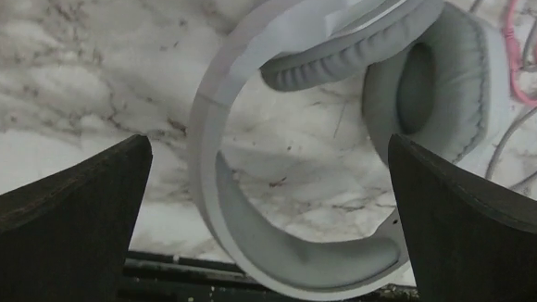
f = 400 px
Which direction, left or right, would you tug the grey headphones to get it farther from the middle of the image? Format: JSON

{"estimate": "right"}

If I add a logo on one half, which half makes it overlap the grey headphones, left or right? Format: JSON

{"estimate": "right"}

